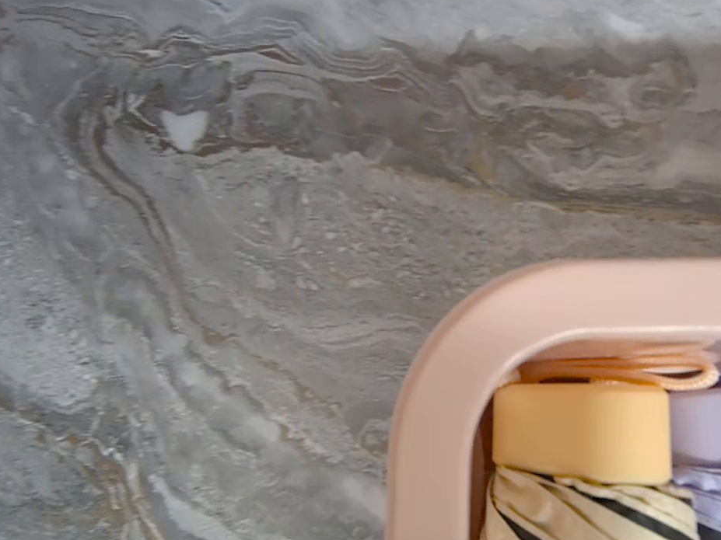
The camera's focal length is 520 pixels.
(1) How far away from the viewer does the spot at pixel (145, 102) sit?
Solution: The spot at pixel (145, 102) sits about 262 mm away.
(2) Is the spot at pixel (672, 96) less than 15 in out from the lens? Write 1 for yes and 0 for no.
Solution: 1
